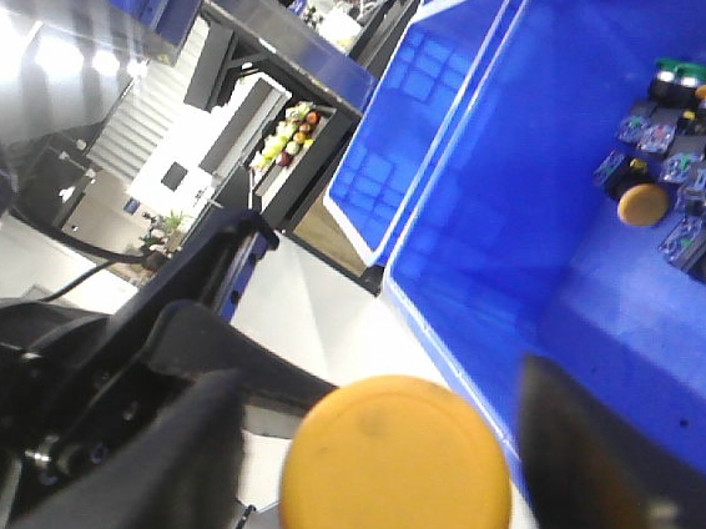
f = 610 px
| deeper object, point column 682, row 50 vs point column 696, row 220 | point column 682, row 50 |
| estimated depth of point column 85, row 366 | 7.0 inches |
| camera proximity point column 212, row 328 vs point column 585, row 74 | point column 212, row 328 |
| point column 589, row 357 depth from viewpoint | 19.9 inches |
| point column 85, row 366 to point column 585, row 74 straight line | 19.4 inches |
| point column 211, row 428 depth value | 3.9 inches |
| straight-line distance point column 212, row 328 to point column 696, row 220 | 14.5 inches |
